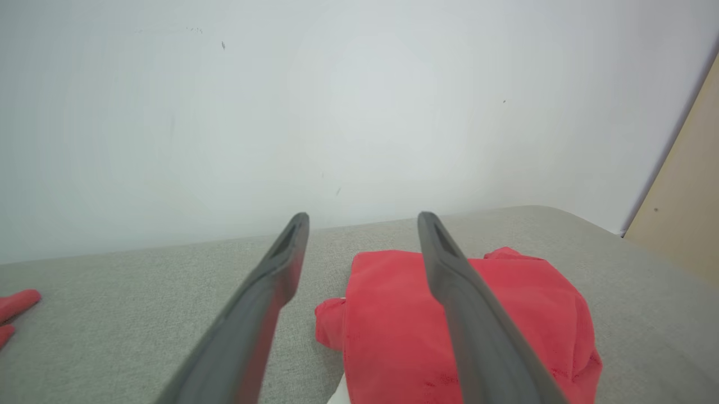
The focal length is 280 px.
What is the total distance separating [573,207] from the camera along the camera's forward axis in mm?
878

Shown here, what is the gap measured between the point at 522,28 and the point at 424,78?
24.7cm

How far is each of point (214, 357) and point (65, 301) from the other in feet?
1.000

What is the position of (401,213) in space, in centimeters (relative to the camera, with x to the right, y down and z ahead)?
(10.0, -0.1, 64.2)

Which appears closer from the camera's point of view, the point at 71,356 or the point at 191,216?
the point at 71,356

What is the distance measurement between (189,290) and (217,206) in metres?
0.253

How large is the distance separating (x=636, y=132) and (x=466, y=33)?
770mm

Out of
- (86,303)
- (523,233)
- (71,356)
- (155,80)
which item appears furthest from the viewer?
(523,233)

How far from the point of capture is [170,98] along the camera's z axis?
396 millimetres

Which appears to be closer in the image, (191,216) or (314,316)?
(314,316)

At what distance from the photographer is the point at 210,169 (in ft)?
1.497

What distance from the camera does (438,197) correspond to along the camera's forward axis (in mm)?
665

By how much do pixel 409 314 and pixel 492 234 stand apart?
346mm

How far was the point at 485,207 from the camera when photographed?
0.736 meters

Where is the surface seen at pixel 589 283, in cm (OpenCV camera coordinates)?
(30.3, 9.2, 34.8)

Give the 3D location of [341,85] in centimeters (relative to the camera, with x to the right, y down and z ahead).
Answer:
(-3.1, -22.7, 47.7)

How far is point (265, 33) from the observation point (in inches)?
16.00

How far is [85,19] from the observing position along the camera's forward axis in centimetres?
32.6

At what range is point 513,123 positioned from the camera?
0.648 metres

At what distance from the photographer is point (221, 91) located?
1.367 ft

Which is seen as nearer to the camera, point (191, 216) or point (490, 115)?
point (191, 216)

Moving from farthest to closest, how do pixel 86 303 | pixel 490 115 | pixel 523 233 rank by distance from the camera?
pixel 490 115, pixel 523 233, pixel 86 303

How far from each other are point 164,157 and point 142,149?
31 mm
